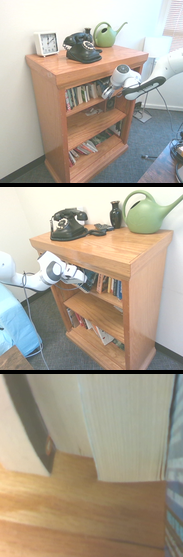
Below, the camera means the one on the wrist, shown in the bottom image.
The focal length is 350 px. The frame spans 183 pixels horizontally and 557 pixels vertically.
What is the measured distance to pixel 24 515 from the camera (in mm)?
147

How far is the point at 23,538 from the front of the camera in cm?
14.4

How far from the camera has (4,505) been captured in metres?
0.146

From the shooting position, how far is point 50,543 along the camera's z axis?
146 mm
